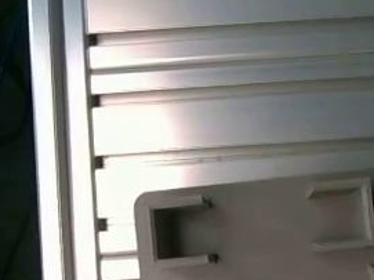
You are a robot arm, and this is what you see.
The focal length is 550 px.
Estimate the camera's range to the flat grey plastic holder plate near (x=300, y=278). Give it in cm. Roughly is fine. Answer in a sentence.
The flat grey plastic holder plate near (x=300, y=278) lies at roughly 32 cm from the camera.
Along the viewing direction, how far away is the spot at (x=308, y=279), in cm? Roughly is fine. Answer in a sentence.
The z-distance from the camera to the spot at (x=308, y=279) is 32 cm.
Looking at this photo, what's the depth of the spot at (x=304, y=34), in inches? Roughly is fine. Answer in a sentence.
Along the camera's viewing axis, the spot at (x=304, y=34) is 14 in out.
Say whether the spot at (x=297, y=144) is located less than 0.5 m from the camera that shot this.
Yes.
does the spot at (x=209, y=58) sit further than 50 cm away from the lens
No.
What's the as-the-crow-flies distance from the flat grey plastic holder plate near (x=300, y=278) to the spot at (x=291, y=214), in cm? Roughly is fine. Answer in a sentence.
A straight line from the flat grey plastic holder plate near (x=300, y=278) to the spot at (x=291, y=214) would be 4 cm long.
